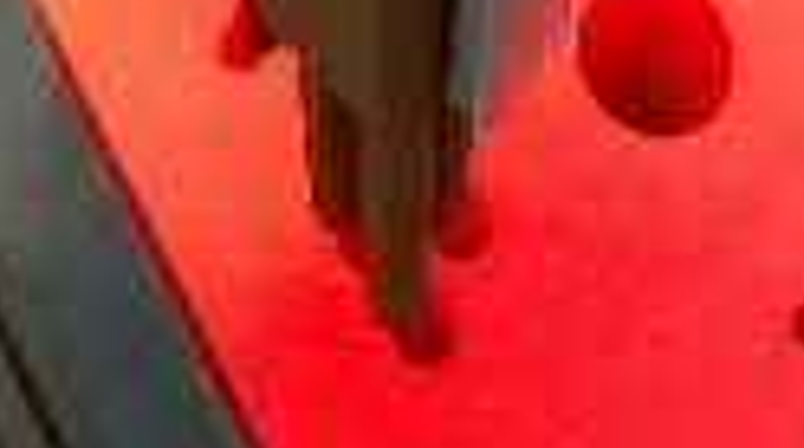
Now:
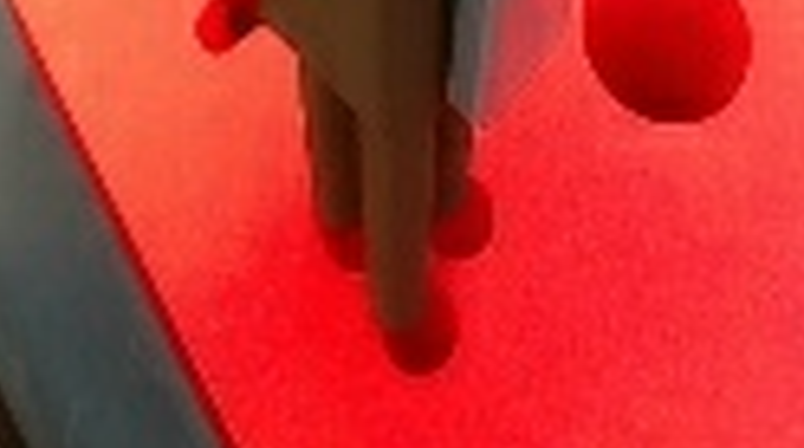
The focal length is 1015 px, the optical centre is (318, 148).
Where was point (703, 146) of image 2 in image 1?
[688, 158]
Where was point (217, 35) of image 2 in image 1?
[238, 56]
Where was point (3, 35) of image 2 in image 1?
[35, 53]
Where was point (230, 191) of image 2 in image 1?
[250, 201]
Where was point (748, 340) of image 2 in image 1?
[728, 337]
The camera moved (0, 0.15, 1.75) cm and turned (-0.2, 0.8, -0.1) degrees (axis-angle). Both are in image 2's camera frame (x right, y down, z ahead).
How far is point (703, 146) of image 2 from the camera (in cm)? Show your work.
Same point in image 1: (688, 158)
Lens distortion: small
With the camera's turn undone = (688, 158) rotated by (0.2, -0.8, 0.1) degrees = (672, 155)
Parallax in x = 672 − 703 = -31 px
Pixels from centre = 672 − 318 = 354 px
Depth = (focal length × move right − pixels from centre × move ahead) / parallax = (1015 × 0 − 354 × 1.75) / (-31) = (0 − 619.5) / (-31) = -619.5 / (-31) = 20.0 cm
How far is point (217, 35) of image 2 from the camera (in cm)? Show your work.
Same point in image 1: (238, 56)
Lens distortion: small, but non-square pixels can throw off triangulation
Depth ≈ 23.5 cm
